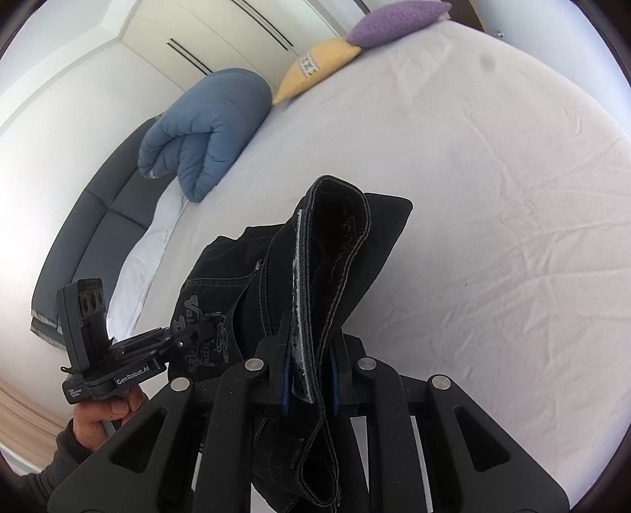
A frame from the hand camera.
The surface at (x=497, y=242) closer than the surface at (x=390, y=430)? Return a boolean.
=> False
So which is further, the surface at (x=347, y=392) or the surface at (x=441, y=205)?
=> surface at (x=441, y=205)
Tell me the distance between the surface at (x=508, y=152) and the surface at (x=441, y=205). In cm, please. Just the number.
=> 10.9
